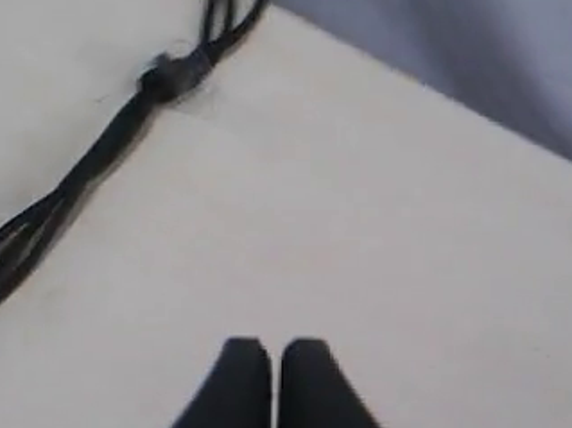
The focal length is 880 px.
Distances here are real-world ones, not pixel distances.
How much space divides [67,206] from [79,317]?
67 mm

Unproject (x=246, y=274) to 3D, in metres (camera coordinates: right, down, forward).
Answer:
(-0.022, 0.034, 0.493)

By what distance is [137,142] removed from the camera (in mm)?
529

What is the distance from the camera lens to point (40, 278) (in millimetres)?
460

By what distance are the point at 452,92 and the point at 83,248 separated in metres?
0.626

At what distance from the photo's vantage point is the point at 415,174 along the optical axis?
0.569 m

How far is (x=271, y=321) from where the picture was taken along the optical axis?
48.0cm

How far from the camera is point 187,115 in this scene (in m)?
0.552

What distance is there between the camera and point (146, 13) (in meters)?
0.595

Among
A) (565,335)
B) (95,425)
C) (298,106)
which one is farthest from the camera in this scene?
(298,106)

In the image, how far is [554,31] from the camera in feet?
2.963

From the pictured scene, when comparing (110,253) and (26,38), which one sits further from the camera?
(26,38)

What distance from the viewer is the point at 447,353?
0.496 metres

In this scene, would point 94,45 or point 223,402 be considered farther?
point 94,45

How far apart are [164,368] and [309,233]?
4.88 inches

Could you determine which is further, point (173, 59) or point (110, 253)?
point (173, 59)

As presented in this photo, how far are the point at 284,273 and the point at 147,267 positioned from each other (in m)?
0.077

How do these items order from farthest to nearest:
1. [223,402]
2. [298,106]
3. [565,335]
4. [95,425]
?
1. [298,106]
2. [565,335]
3. [95,425]
4. [223,402]

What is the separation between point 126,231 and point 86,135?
0.235 ft

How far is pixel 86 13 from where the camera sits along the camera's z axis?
581 mm

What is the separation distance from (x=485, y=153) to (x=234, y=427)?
526 millimetres

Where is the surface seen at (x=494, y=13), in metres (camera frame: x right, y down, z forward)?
(0.214, -0.208, 0.917)

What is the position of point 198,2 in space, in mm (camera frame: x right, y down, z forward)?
(-62, -148, 612)
